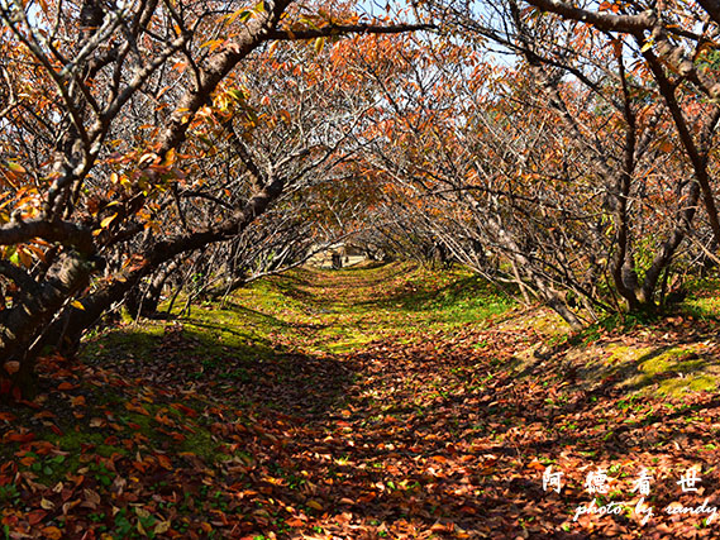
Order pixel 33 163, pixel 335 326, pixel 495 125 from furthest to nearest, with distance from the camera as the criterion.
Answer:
pixel 335 326 > pixel 495 125 > pixel 33 163

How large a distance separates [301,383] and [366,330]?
4940mm

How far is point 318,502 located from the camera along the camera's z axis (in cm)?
449

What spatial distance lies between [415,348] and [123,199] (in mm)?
8299

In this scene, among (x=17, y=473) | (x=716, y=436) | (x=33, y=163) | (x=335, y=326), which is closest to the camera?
(x=17, y=473)

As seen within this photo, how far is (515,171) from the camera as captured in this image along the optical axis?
8.52 meters

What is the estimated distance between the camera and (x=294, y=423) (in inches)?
269

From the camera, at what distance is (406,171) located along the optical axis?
8.81 m

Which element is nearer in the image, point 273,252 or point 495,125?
point 495,125

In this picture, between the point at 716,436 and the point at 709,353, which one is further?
the point at 709,353

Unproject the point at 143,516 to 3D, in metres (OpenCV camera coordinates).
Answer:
(-1.56, 1.78, 3.60)

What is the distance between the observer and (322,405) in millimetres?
7895

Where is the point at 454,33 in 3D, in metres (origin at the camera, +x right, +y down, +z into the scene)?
(0.98, -2.44, 5.10)

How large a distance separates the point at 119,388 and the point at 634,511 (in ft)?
16.8

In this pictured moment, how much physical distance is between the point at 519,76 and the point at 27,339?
7542 mm

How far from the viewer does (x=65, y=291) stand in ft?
11.6

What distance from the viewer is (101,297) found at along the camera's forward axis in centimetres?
533

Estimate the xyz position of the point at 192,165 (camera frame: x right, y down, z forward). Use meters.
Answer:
(-2.72, -1.71, 8.09)

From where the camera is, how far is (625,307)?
8.43 metres

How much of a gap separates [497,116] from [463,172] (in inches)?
49.2

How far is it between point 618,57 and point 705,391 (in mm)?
4011

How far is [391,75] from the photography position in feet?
33.5
